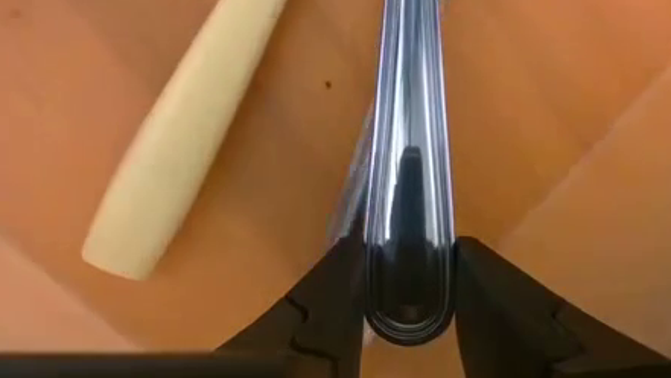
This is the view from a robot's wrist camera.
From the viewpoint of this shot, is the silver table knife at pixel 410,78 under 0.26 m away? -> yes
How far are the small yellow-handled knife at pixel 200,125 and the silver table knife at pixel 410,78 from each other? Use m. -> 0.053 m
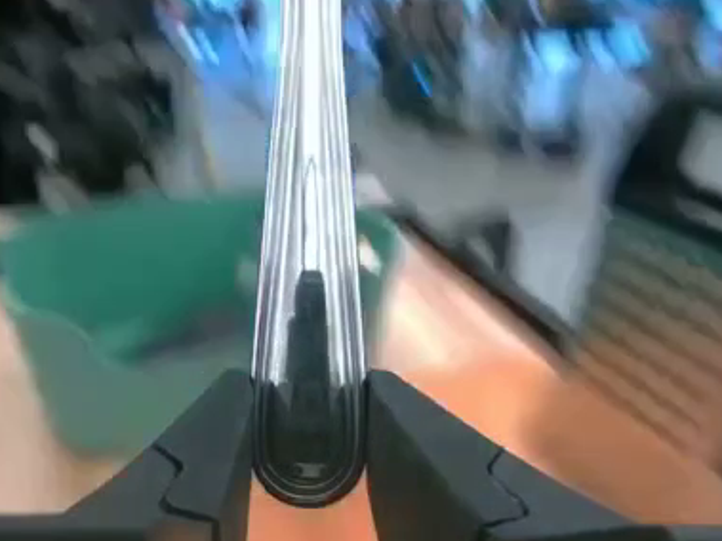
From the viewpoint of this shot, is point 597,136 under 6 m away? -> yes
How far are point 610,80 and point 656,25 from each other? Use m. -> 0.396 m
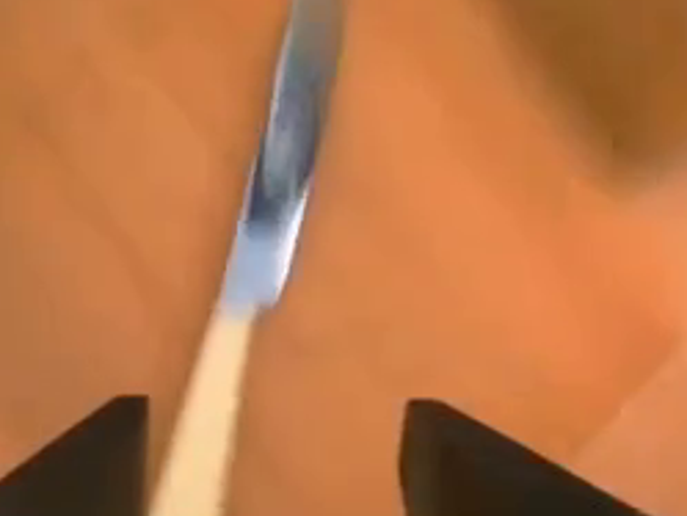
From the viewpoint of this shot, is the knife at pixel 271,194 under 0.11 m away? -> no
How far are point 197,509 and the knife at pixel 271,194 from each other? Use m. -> 0.082 m
